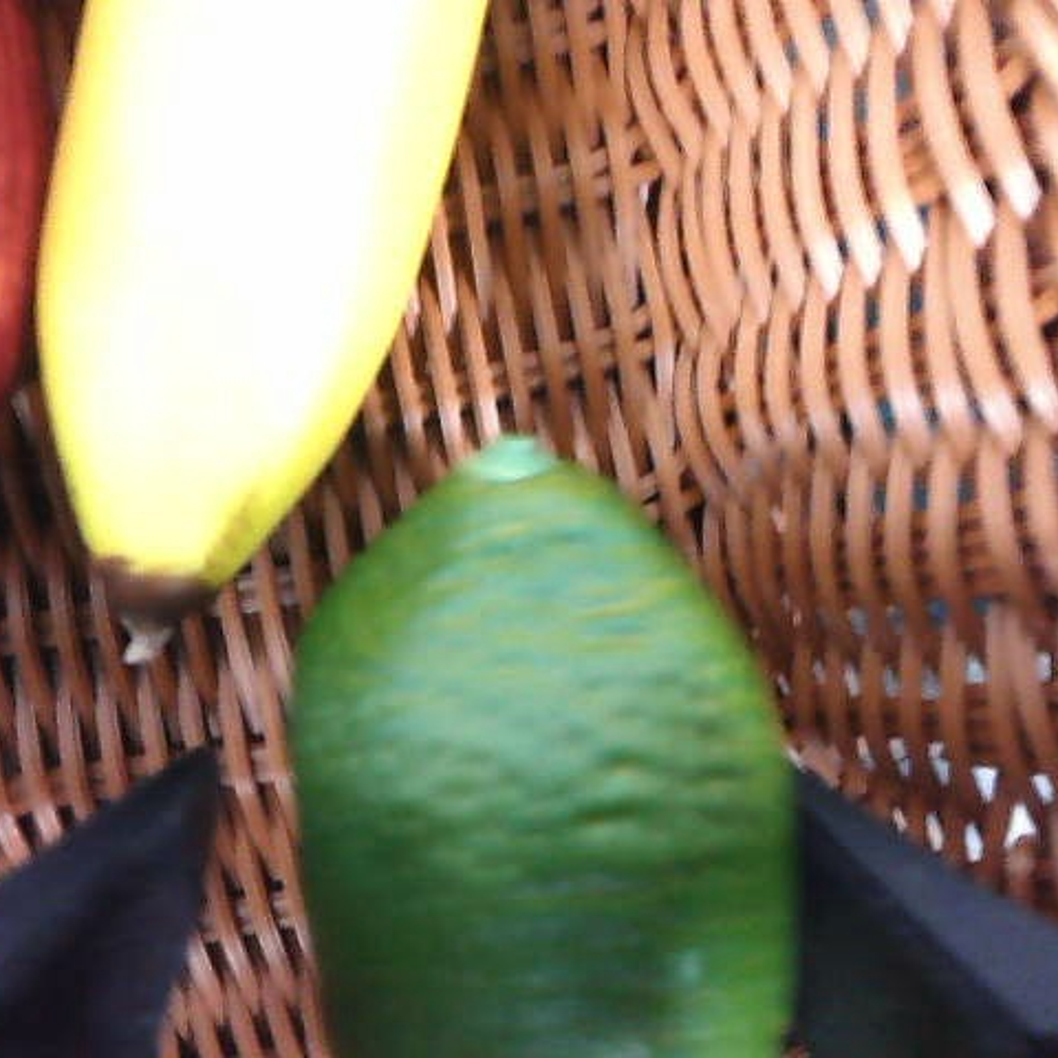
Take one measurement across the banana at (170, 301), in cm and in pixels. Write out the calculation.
Real span ≈ 3.6 cm
Opposite edges: (37, 273), (389, 348)
Apparent span = √((389 − 37)² + (348 − 273)²) = 360 px
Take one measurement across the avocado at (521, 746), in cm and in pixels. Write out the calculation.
Real span ≈ 4.9 cm
Opposite edges: (289, 746), (783, 746)
Apparent span = 783 − 289 = 494 px
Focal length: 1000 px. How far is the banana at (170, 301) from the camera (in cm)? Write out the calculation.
Distance = focal length × real span / apparent span = 1000 × 3.6 / 360 = 10.0 cm
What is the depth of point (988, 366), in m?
0.100
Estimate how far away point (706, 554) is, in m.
0.142
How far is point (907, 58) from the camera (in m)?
0.103
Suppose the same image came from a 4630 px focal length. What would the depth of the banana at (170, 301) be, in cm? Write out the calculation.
Distance = focal length × real span / apparent span = 4630 × 3.6 / 360 = 46.3 cm
